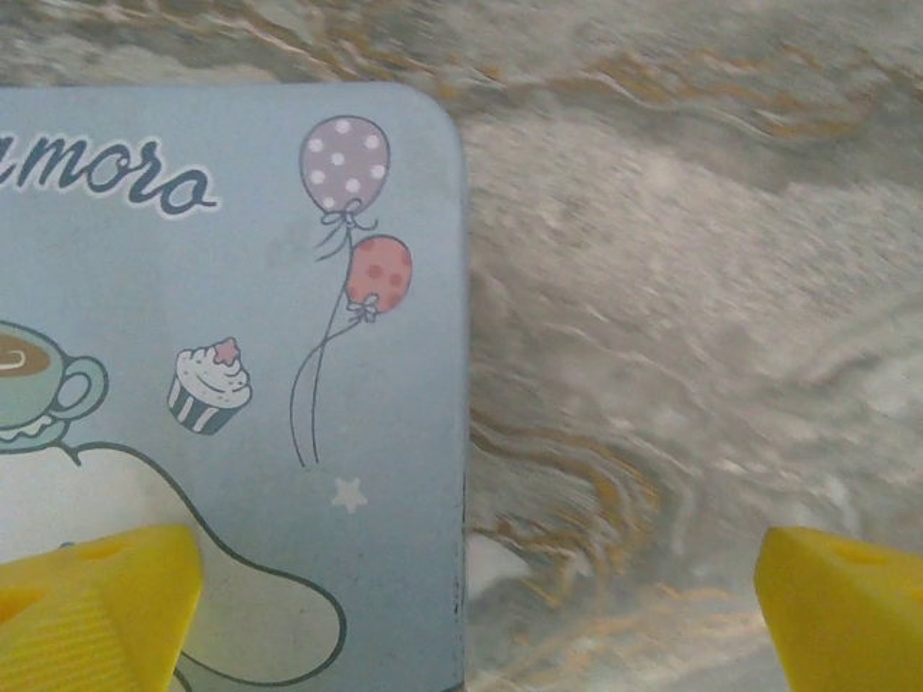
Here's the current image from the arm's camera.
- lateral correction for the pale-blue tin box seen at [231, 289] (cm; use signs: + is right): -4
- Fingers up or down in cam image for the pale-blue tin box seen at [231, 289]: up
